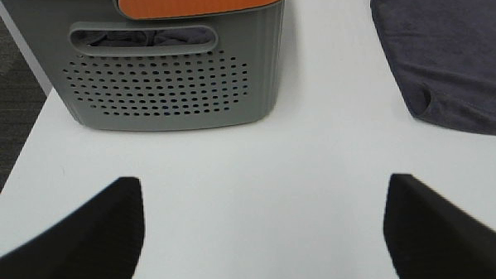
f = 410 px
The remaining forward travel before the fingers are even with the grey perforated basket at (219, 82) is 27.1 cm.
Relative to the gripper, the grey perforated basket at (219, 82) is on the left.
